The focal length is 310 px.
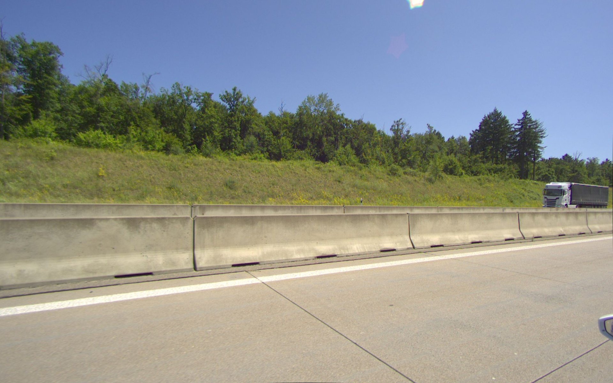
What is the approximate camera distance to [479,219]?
11.0 metres

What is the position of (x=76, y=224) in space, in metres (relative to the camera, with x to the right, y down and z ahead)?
(-3.83, 0.49, 5.19)

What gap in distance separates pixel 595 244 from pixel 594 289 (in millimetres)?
6862

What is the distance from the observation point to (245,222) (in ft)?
21.7

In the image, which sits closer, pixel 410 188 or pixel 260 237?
pixel 260 237

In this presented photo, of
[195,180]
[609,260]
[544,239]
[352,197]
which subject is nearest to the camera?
[609,260]

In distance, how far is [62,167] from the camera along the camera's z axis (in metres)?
27.0

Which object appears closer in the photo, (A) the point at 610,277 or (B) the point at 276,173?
(A) the point at 610,277

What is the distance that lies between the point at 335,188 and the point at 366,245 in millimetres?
31610

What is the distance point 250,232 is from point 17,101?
63.2m

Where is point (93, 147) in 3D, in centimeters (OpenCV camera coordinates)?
(-2106, -431, 3070)

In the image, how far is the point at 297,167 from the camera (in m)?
41.3

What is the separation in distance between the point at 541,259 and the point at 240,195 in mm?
27575

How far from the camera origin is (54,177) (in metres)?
25.3

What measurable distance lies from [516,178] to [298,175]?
56.1m

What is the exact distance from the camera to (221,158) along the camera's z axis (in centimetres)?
3673

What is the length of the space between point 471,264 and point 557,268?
66.4 inches

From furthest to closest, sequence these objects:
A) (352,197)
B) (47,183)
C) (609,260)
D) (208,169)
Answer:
(352,197), (208,169), (47,183), (609,260)

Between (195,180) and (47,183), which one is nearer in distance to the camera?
(47,183)

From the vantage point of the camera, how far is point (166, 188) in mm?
28963

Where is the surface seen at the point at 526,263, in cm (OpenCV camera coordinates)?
(485, 149, 701)

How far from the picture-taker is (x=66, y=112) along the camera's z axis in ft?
194

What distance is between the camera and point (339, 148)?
7440 cm
